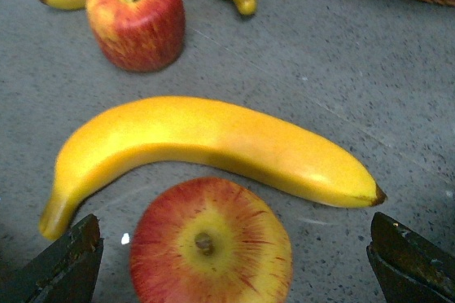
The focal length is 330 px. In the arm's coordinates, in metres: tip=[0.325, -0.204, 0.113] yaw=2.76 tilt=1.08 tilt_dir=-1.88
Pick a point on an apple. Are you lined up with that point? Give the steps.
Apple: at (211, 259)
Going straight down, the gripper lands at: (234, 237)
Offset right in the image ~ -0.010 m
Offset up in the image ~ -0.008 m
Image right, in the arm's axes = (cos(yaw), sin(yaw)) = (cos(2.76), sin(2.76)) = (-0.928, 0.372)
Image up, in the arm's axes = (-sin(yaw), cos(yaw)) = (-0.372, -0.928)
Move = offset right * image right + offset up * image up = -0.010 * (-0.928, 0.372) + (-0.008) * (-0.372, -0.928) = (0.012, 0.004) m
Target = tip + move = (0.325, -0.204) + (0.012, 0.004) = (0.337, -0.200) m
Distance to move = sqrt(0.012**2 + 0.004**2) = 0.013 m
Lined up (within 0.02 m)? 0.013 < 0.02, so yes
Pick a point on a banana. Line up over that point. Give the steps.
Banana: at (240, 140)
Going straight down, the gripper lands at: (234, 237)
Offset right in the image ~ 0.006 m
Offset up in the image ~ 0.061 m
Image right, in the arm's axes = (cos(yaw), sin(yaw)) = (cos(2.76), sin(2.76)) = (-0.928, 0.372)
Image up, in the arm's axes = (-sin(yaw), cos(yaw)) = (-0.372, -0.928)
Move = offset right * image right + offset up * image up = 0.006 * (-0.928, 0.372) + 0.061 * (-0.372, -0.928) = (-0.028, -0.054) m
Target = tip + move = (0.325, -0.204) + (-0.028, -0.054) = (0.297, -0.258) m
Distance to move = sqrt((-0.028)**2 + (-0.054)**2) = 0.061 m
Already lined up (within 0.02 m)? 0.061 >= 0.02, so no
